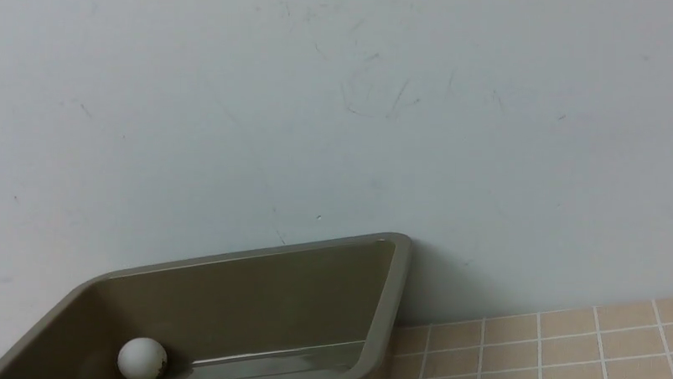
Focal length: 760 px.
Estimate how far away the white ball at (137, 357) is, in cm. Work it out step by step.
Physical size: about 3.9 cm
Edges: (121, 349), (163, 370)
Size in the image = sqrt((163 - 121)^2 + (370 - 349)^2) = 47 px
Distance = focal length * physical size / size in the image = 760 * 3.9 / 47 = 63.1 cm
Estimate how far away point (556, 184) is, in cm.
60.4
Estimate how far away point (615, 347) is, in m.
0.592
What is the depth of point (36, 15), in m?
0.583
